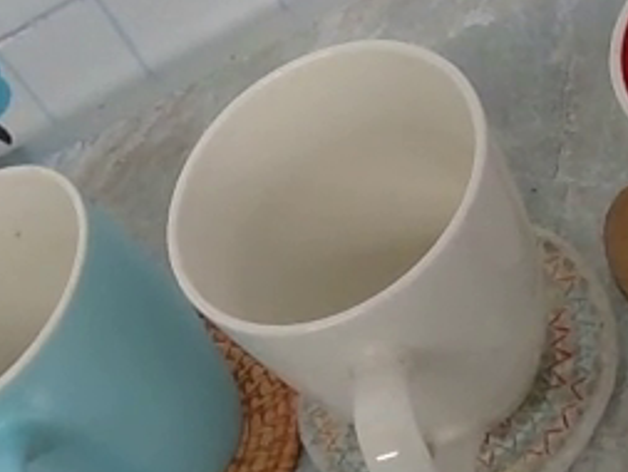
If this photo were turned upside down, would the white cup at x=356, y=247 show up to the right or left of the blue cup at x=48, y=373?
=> Left.
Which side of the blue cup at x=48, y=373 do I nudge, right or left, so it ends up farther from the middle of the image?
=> Right.
